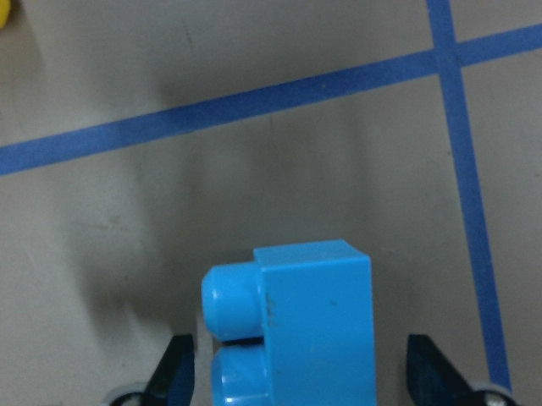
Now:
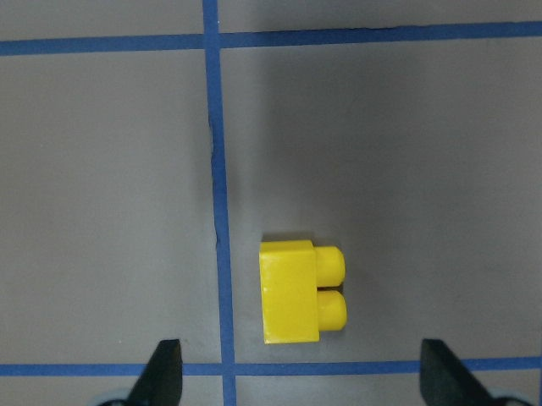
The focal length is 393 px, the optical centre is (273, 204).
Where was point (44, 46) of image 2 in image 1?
out of view
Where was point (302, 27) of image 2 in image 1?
out of view
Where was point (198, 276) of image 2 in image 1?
out of view
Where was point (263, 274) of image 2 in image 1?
out of view
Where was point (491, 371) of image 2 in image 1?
[354, 94]
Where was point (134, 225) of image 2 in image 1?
out of view
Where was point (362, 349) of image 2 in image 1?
[95, 99]
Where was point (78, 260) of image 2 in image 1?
out of view
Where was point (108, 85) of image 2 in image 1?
out of view
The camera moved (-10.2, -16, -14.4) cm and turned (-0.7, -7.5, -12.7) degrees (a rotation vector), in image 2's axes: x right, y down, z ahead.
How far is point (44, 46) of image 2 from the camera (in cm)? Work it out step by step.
Match in image 1: out of view, so can't triangulate
Depth: about 26.6 cm
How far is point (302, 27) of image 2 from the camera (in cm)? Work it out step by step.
Match in image 1: out of view, so can't triangulate
Depth: about 26.2 cm
